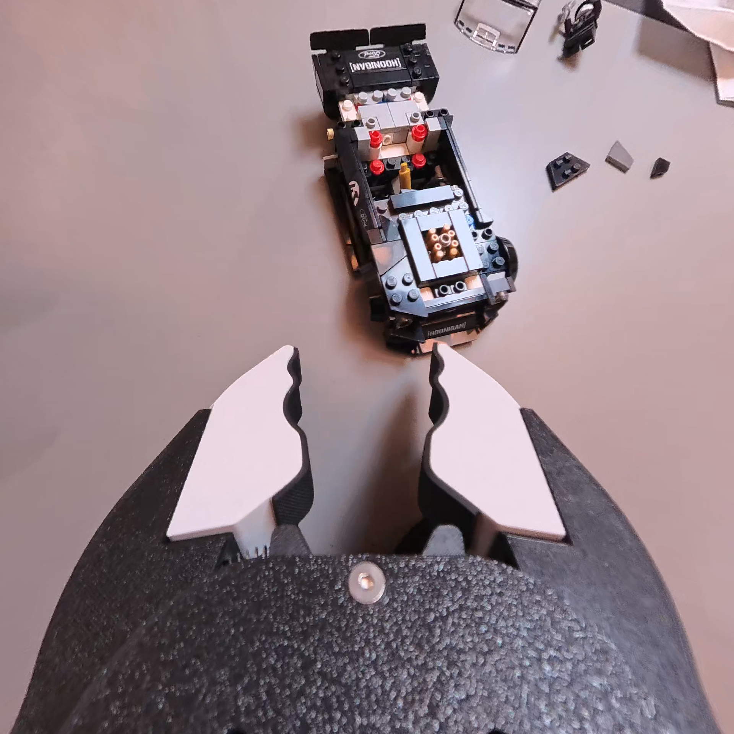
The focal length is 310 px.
### Give me the depth of pixel (459, 478).
roughly 71 millimeters

### hey which is further back, pixel (158, 320) or pixel (638, 344)
pixel (638, 344)

### Find which of pixel (347, 484) and pixel (620, 179) lies farther from the camera.
pixel (620, 179)

### Please tell me the depth of pixel (542, 517) as seen from the camera.
roughly 63 millimeters

### Depth of pixel (688, 113) from the viewer?
roughly 217 millimeters

### If you stretched a string from pixel (158, 320) straight to pixel (542, 517), how long would it be?
roughly 174 millimeters

